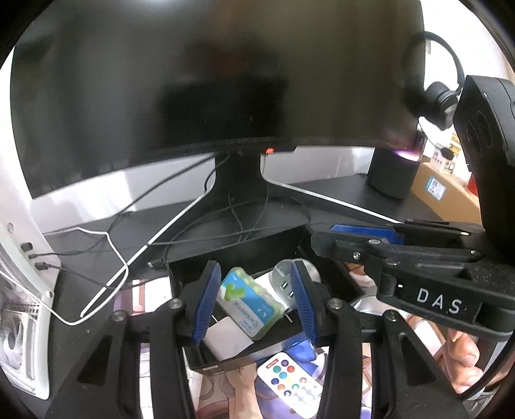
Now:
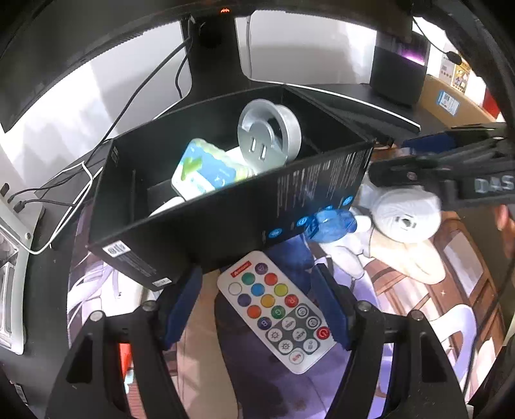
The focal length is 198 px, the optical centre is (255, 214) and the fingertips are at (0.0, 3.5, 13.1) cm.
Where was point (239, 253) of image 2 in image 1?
[271, 354]
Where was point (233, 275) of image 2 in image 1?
[267, 367]
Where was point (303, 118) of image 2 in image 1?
[320, 263]
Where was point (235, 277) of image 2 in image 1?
[269, 368]
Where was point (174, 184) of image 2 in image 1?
[219, 301]
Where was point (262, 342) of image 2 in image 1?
[285, 403]
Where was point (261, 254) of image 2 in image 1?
[284, 354]
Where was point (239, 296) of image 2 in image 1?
[271, 379]
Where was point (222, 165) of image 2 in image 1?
[263, 301]
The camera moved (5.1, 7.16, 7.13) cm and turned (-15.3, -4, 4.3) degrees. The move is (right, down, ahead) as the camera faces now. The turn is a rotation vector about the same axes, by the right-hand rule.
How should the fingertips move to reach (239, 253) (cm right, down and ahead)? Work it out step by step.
Match in image 1: (271, 354)
Lens distortion: too large to triangulate
Depth by eye ≈ 13.3 cm
Right of the camera = (x − centre x) × depth / focal length = (239 − 255) × 13.3 / 198 = -1.1 cm
Down from the camera = (y − centre y) × depth / focal length = (253 − 214) × 13.3 / 198 = 2.6 cm
Offset = (right, down, depth) − fingertips = (-1.1, 2.6, 13.3) − (0.0, 3.5, 13.1) = (-1.1, -0.9, 0.2) cm
Would closing now pinch that exact spot? yes
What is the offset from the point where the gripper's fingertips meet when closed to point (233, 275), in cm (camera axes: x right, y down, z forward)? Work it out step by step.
Match in image 1: (267, 367)
Lens distortion: too large to triangulate
Depth by eye ≈ 13.0 cm
Right of the camera ≈ -1.6 cm
Down from the camera ≈ 4.1 cm
Offset = (right, down, depth) − fingertips = (-1.6, 4.1, 13.0) − (0.0, 3.5, 13.1) = (-1.6, 0.6, -0.1) cm
Would closing now pinch that exact spot? yes
